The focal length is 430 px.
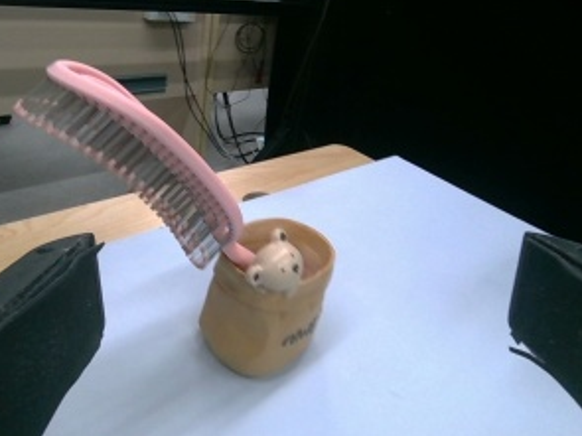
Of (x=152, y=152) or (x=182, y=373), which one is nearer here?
(x=152, y=152)

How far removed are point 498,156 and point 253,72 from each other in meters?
0.993

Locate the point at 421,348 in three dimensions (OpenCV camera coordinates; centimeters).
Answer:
(9.9, 10.0, 33.4)

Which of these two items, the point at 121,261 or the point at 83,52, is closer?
the point at 121,261

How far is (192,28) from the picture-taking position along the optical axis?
4.787 ft

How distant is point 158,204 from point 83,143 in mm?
40

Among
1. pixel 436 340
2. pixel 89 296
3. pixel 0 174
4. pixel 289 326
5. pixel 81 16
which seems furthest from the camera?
pixel 0 174

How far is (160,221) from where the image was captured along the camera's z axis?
42.6 centimetres

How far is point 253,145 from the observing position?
1.941 meters

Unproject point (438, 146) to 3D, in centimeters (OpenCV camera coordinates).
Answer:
(45.3, -21.9, 135.6)

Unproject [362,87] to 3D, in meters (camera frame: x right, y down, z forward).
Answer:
(0.246, -0.457, 1.528)

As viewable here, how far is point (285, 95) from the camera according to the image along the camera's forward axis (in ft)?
5.033

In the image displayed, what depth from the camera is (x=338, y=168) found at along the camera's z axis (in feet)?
2.062

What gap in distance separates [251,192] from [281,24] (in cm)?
108.2

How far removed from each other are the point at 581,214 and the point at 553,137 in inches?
7.94

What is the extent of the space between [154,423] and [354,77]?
147.2 cm

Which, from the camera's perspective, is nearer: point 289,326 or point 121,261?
point 289,326

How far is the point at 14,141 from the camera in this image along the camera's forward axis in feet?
5.558

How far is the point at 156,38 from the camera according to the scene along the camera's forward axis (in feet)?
4.567

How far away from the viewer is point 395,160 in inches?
25.38

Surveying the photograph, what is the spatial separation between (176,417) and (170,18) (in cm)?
141.4

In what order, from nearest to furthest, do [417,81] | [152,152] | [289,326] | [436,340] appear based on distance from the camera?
[152,152] < [289,326] < [436,340] < [417,81]

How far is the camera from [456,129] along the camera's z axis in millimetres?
1297
